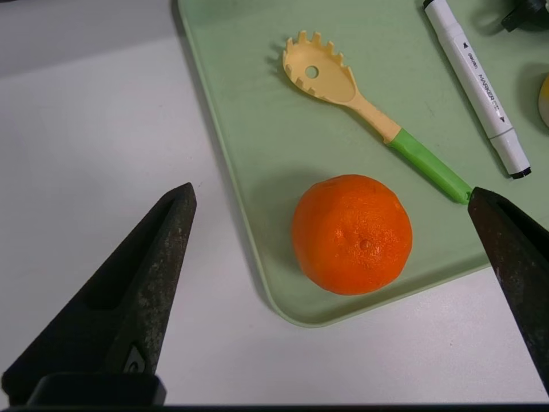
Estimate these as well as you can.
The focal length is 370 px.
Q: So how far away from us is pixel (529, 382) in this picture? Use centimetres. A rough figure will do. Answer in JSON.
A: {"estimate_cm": 27}
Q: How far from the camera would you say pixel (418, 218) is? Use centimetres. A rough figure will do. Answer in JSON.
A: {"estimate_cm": 27}
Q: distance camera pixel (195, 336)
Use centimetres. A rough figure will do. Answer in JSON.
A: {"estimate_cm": 26}
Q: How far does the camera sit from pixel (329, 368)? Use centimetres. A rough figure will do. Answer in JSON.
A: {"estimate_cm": 26}
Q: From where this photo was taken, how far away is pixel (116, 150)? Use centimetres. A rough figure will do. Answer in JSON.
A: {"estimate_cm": 26}
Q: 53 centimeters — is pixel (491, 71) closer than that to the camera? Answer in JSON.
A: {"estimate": true}
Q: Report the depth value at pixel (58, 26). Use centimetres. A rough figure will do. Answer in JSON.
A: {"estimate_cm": 26}
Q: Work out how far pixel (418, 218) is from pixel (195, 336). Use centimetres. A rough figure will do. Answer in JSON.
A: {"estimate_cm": 18}
